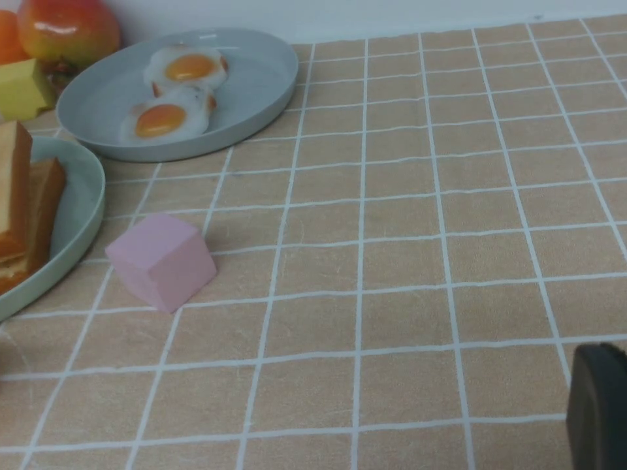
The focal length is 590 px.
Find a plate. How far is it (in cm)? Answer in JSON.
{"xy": [108, 89], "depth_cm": 49.0}
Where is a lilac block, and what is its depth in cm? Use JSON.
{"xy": [160, 258], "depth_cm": 29.8}
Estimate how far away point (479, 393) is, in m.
0.263
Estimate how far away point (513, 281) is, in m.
0.310
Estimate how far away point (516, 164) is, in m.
0.383
